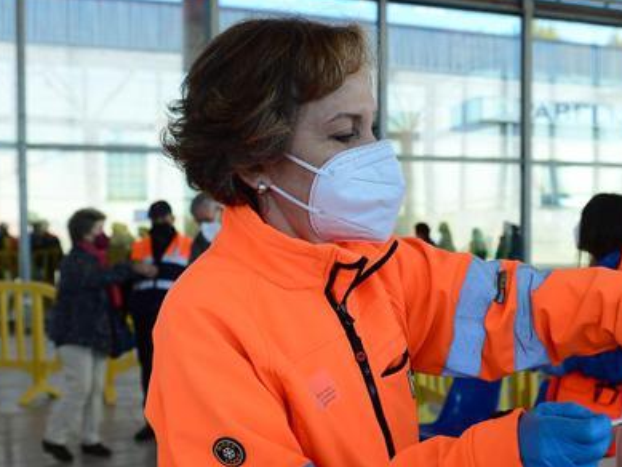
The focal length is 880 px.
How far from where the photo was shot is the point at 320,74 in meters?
1.15

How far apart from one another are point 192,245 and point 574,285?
4.62 m

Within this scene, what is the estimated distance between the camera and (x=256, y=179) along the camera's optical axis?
48.2 inches

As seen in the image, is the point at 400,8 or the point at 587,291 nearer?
the point at 587,291

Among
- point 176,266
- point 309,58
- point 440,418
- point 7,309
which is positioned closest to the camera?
point 309,58

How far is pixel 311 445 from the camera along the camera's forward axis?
1.05m

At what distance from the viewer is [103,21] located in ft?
29.2

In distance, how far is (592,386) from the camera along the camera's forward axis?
3.03 metres

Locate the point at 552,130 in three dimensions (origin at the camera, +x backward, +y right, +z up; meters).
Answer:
(-9.69, 2.71, 1.17)

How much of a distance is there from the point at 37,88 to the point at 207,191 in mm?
7953

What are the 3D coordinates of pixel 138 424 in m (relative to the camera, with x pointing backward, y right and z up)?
(-6.67, -1.24, -1.40)

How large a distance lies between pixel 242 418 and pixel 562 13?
31.4 feet

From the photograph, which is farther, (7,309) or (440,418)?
(7,309)

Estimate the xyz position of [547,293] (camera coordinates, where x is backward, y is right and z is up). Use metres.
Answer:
(-1.34, 0.37, -0.09)

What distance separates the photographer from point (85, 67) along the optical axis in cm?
886

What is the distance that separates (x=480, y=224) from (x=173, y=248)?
4540 mm

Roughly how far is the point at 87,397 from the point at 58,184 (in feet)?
11.2

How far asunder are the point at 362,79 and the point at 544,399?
9.40 ft

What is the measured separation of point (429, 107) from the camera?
31.1ft

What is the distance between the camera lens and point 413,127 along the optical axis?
9.46m

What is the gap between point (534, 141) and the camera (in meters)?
9.65

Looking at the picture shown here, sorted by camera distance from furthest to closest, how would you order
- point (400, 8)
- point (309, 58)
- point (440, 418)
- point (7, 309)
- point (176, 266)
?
point (400, 8)
point (7, 309)
point (176, 266)
point (440, 418)
point (309, 58)

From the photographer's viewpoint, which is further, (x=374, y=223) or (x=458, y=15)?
(x=458, y=15)
